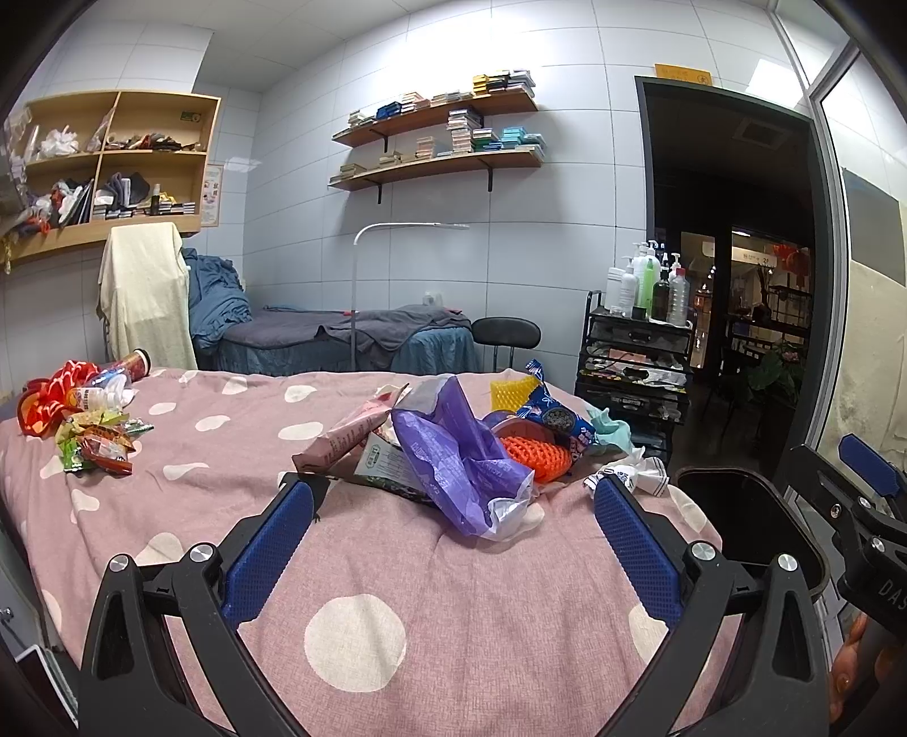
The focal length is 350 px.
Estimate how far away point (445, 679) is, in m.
0.129
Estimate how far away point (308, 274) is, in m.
2.187
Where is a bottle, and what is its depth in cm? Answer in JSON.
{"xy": [628, 282], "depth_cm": 102.1}
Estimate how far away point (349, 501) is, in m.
0.291
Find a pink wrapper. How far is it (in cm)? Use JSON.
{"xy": [354, 428], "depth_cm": 30.0}
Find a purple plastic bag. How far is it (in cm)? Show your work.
Location: (458, 459)
Edge pixels: (426, 492), (494, 436)
Size in the image = √((494 - 426)² + (492 - 436)²) = 88 px
Real size ≈ 7.6 cm
Depth = focal length × real size / size in the image = 350 × 7.6 / 88 = 30.2 cm
